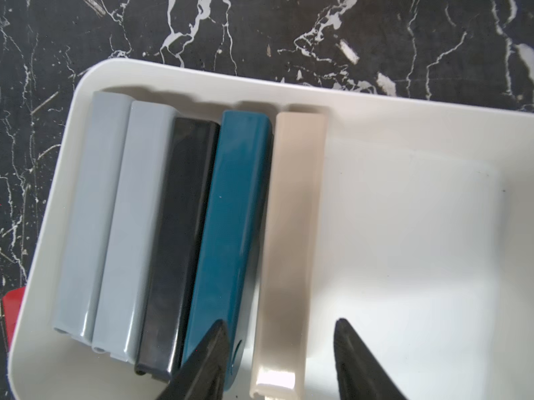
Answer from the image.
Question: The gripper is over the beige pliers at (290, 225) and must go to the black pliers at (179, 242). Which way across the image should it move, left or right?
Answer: left

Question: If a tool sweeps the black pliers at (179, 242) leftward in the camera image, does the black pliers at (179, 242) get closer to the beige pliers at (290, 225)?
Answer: no

